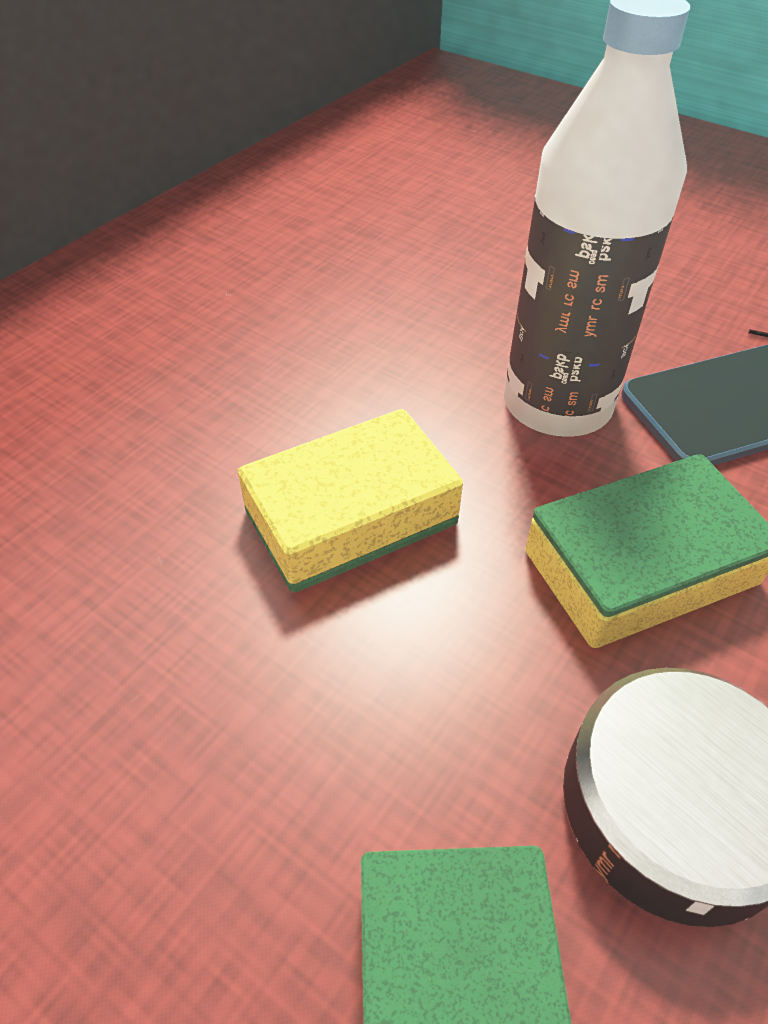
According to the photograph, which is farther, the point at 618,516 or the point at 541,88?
the point at 541,88

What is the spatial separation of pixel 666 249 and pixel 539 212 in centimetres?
24.3

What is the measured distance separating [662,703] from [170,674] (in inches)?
7.84

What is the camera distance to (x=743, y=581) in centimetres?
35.4

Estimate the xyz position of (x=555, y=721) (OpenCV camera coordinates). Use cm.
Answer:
(7.0, 8.6, 32.2)

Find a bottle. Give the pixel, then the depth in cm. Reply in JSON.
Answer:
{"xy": [599, 227], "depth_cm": 33.9}

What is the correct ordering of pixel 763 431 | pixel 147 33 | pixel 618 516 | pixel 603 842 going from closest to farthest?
1. pixel 603 842
2. pixel 618 516
3. pixel 763 431
4. pixel 147 33

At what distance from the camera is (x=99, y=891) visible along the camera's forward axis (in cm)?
27.8

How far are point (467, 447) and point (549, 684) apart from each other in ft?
0.47

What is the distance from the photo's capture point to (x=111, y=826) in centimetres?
29.3

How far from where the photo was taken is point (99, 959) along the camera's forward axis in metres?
0.26

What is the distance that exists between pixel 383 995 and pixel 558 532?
0.19m

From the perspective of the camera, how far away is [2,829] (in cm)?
29.2

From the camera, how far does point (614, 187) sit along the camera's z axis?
326mm

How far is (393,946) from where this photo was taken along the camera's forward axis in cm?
24.1

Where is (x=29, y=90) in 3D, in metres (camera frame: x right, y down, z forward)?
(-0.219, -0.260, 0.485)

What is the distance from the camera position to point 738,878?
0.819ft

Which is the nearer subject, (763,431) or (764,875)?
(764,875)

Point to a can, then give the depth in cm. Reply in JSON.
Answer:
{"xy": [675, 795], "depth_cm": 26.7}
